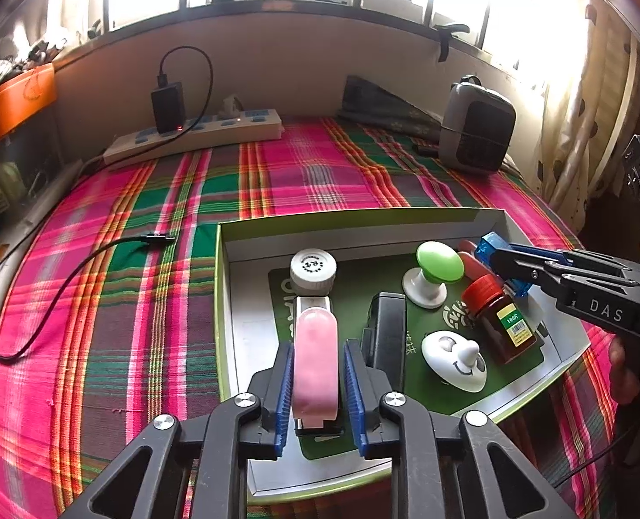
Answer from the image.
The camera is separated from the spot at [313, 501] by 8.5cm.
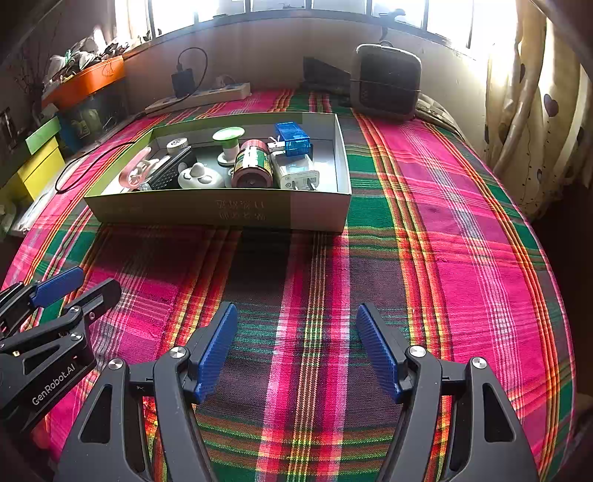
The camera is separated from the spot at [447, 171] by 22.4cm.
